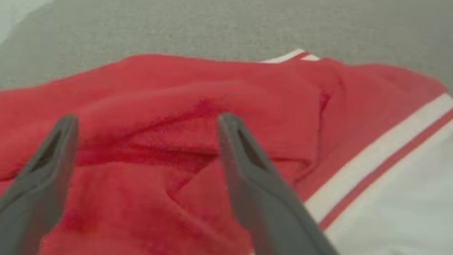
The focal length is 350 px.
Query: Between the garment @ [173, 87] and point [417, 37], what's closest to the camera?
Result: the garment @ [173, 87]
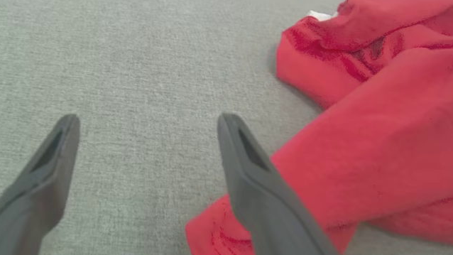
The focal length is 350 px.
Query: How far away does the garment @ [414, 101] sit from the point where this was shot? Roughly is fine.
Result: approx. 22 cm
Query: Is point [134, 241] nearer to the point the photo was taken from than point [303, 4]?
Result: yes
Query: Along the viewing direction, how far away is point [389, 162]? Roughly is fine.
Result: approx. 19 cm
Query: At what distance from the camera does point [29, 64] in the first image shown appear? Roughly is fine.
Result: approx. 25 cm
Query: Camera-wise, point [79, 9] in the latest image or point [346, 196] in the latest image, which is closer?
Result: point [346, 196] in the latest image
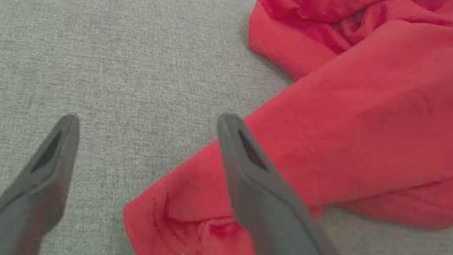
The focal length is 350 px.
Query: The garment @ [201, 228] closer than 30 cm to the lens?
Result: yes
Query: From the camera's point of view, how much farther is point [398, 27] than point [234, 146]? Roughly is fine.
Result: approx. 14 cm
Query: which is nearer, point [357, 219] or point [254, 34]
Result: point [357, 219]
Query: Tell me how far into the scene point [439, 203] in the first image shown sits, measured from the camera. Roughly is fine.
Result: approx. 17 cm
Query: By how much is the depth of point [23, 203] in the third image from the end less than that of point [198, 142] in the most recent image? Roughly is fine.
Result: 12 cm
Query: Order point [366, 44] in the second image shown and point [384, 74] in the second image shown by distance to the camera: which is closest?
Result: point [384, 74] in the second image shown
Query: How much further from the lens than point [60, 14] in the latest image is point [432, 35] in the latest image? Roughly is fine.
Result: approx. 3 cm
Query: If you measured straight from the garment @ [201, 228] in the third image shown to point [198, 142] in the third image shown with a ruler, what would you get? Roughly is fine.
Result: approx. 5 cm
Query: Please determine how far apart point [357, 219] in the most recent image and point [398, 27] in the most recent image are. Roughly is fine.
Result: approx. 12 cm
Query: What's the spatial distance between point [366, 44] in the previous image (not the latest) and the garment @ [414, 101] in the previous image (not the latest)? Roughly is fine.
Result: approx. 10 cm
